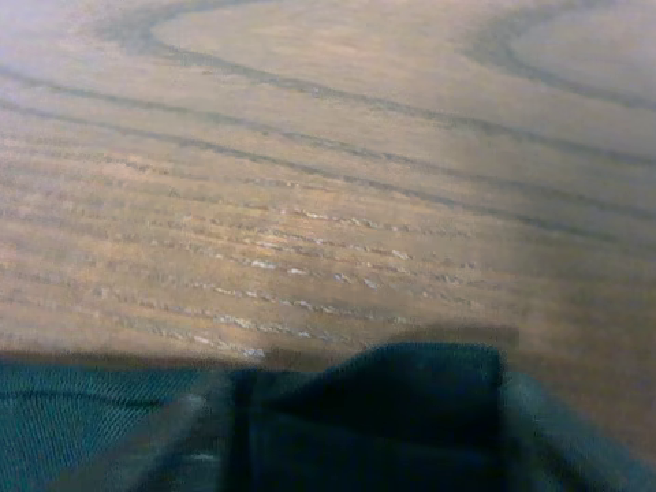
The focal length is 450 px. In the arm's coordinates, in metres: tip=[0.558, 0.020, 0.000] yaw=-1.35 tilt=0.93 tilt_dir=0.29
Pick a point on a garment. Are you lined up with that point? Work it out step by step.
Garment: at (416, 418)
Where the gripper would land, going straight down: (361, 407)
Gap right in the image: about 0.012 m
Gap up in the image: about -0.003 m
Image right, in the arm's axes = (cos(yaw), sin(yaw)) = (cos(-1.35), sin(-1.35)) = (0.219, -0.976)
Image up, in the arm's axes = (-sin(yaw), cos(yaw)) = (0.976, 0.219)
Move = gap right * image right + gap up * image up = 0.012 * (0.219, -0.976) + (-0.003) * (0.976, 0.219) = (0.000, -0.012) m
Target = tip + move = (0.558, 0.020) + (0.000, -0.012) = (0.558, 0.008) m
Length of the move = sqrt(0.000^2 + (-0.012)^2) = 0.012 m
Lined up (within 0.02 m)? 0.012 < 0.02, so yes
